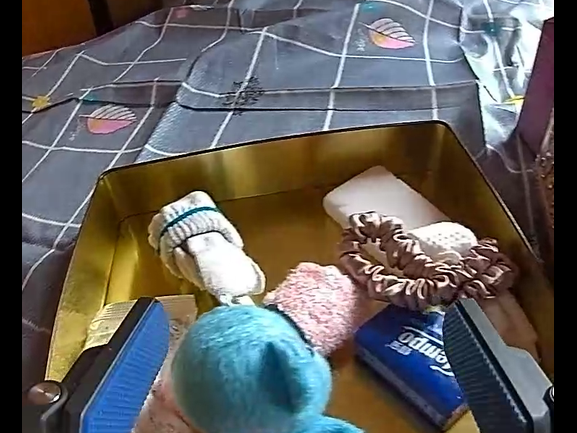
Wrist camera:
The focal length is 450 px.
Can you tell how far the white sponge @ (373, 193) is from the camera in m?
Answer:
0.326 m
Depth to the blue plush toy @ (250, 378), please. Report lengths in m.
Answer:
0.155 m
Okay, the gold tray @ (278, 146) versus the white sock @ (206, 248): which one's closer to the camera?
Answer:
The white sock
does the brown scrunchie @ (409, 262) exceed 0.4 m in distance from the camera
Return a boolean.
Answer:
False
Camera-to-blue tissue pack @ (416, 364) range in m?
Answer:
0.217 m
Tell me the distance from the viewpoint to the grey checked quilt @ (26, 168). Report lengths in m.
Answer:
0.439 m
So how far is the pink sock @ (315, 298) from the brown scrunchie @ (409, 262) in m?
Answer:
0.058 m
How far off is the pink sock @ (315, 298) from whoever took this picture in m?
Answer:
0.244 m
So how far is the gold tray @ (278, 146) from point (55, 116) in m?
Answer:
0.347 m
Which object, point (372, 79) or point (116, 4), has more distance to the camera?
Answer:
Point (116, 4)
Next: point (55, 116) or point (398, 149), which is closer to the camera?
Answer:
Point (398, 149)
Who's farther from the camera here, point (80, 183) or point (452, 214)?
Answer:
Point (80, 183)
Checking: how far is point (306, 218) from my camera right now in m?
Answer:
0.341 m
